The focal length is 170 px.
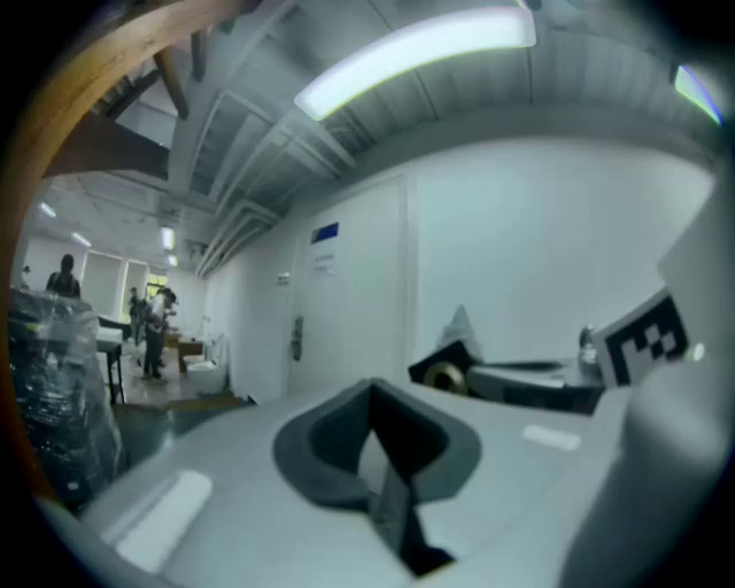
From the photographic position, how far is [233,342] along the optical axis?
221.2 centimetres

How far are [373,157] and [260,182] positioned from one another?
1.12 meters

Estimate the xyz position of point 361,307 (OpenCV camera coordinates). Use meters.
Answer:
(-0.040, 0.073, 0.968)

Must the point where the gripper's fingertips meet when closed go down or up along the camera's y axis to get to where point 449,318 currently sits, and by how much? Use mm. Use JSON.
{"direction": "down", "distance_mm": 53}

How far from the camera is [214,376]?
209.3cm

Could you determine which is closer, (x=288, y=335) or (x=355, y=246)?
(x=355, y=246)

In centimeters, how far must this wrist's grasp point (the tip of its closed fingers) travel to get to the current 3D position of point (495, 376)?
10.4

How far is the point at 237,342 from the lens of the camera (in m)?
2.10

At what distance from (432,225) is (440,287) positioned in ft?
1.06

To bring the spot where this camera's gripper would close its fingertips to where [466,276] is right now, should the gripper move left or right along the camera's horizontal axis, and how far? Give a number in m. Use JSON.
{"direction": "right", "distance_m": 0.422}

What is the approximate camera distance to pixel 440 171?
81.7cm

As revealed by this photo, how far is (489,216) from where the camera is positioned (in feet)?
2.16

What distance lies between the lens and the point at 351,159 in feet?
3.58

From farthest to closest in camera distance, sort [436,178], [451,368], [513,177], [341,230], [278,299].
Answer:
1. [278,299]
2. [341,230]
3. [436,178]
4. [513,177]
5. [451,368]

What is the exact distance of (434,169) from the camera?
0.84m

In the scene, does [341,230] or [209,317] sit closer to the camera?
[341,230]

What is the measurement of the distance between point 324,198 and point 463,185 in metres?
1.11

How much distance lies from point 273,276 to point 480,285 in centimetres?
175.6

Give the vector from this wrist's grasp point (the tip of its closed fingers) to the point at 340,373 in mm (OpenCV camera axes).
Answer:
(-175, 426, 871)

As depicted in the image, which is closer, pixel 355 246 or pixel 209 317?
pixel 355 246

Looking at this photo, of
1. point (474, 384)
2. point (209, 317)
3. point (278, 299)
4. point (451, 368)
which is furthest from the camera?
point (209, 317)

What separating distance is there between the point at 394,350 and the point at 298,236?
1.27 meters

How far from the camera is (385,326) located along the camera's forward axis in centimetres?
87.1

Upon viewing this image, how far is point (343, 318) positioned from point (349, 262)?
0.35 m

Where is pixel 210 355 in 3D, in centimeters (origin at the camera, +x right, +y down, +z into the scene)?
(-287.5, 111.9, 241.3)

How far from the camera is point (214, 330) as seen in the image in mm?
3232

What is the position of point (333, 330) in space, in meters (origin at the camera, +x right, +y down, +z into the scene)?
(-0.217, 0.225, 1.056)
